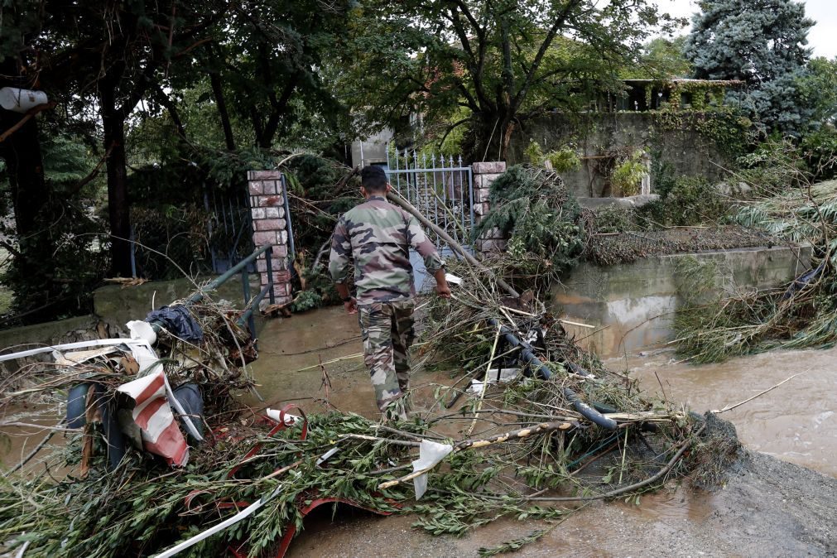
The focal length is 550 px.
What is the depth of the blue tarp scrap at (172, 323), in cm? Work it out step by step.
Opposite edges: (150, 312), (203, 339)
Physical span: about 34.6 cm
Apparent span = sqrt((203 - 150)^2 + (339 - 312)^2) = 59 px
Depth = focal length * physical span / apparent span = 550 * 34.6 / 59 = 322.5 cm
